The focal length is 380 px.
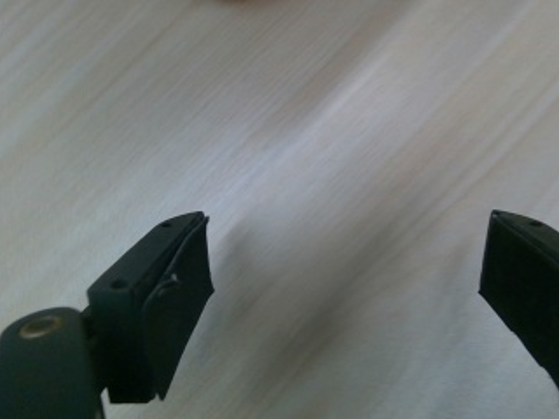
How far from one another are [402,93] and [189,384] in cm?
11.9

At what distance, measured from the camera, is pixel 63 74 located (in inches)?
5.10

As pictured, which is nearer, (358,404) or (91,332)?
(91,332)

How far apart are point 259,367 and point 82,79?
110 mm

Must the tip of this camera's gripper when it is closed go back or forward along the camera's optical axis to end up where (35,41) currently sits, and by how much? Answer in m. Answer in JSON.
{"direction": "forward", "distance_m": 0.018}

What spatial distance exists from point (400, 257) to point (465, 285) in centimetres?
2.4

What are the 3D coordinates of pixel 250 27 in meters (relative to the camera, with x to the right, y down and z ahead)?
(-0.010, -0.062, 0.130)

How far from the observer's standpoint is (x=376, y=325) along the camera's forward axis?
0.400ft

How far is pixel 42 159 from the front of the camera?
5.03 inches

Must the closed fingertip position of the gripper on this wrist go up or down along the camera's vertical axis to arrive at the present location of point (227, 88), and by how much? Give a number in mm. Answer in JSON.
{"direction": "up", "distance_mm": 48}

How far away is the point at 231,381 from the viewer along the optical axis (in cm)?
12.2

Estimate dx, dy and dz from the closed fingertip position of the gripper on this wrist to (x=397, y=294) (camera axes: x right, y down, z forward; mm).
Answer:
(20, 20, 10)

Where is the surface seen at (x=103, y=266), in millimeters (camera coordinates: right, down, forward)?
(-56, 18, 125)

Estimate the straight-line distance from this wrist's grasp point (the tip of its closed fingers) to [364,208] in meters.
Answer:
0.018

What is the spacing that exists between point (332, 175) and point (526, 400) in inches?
3.91

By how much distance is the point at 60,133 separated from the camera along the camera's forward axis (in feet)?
0.421

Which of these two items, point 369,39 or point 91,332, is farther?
point 369,39

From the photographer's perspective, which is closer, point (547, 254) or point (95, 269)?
point (547, 254)

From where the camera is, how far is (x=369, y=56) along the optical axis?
129 millimetres

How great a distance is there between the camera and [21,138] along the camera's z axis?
12.8 centimetres

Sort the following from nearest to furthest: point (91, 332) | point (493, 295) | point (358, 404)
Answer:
point (91, 332) → point (493, 295) → point (358, 404)

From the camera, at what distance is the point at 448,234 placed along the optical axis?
0.406 feet

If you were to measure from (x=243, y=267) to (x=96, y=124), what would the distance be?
2.64 inches

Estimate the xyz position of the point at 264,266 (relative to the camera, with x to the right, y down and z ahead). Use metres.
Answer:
(-0.005, 0.018, 0.124)

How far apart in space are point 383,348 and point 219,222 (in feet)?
0.222

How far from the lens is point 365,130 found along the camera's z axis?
127 millimetres

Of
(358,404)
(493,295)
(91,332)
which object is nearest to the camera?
(91,332)
